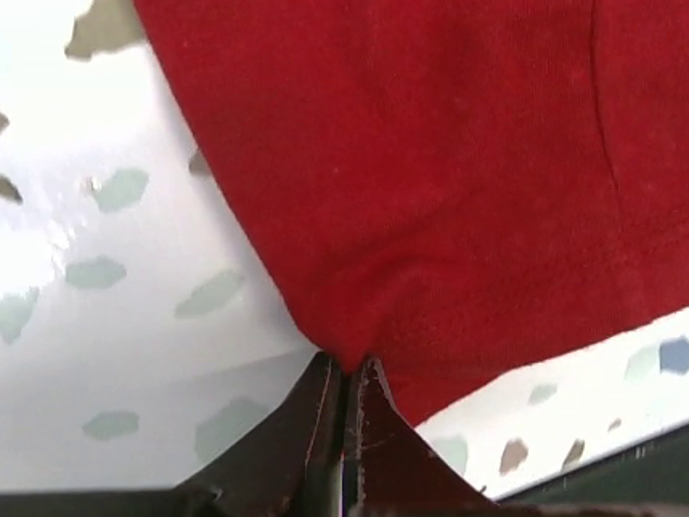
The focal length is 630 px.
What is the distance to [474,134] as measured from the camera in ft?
0.459

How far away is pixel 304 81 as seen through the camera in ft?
0.420

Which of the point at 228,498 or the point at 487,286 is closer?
the point at 228,498

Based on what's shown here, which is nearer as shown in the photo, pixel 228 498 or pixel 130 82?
pixel 228 498

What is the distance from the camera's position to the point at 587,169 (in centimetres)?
14.8

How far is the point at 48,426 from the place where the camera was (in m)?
0.139

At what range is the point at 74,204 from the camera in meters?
0.128

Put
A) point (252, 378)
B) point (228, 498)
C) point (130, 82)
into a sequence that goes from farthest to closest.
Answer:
point (252, 378)
point (130, 82)
point (228, 498)

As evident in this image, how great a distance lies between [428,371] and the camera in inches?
5.98

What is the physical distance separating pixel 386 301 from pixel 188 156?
0.053 m

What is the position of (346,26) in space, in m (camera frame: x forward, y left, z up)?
(0.128, 0.000, 0.047)

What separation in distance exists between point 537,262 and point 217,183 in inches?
3.06

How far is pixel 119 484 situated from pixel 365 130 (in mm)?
99

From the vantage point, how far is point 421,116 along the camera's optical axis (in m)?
0.137

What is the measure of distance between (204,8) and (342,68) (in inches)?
1.14

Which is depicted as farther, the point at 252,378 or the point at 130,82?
the point at 252,378

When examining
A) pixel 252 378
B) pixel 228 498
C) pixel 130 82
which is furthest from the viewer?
pixel 252 378

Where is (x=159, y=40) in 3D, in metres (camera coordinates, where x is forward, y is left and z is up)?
(0.121, 0.035, 0.041)

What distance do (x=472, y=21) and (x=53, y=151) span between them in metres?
0.089

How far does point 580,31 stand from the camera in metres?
0.137

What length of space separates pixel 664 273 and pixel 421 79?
0.278ft

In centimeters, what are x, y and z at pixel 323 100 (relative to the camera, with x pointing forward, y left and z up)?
(13.0, 0.4, 3.3)

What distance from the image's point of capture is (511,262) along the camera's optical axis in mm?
150
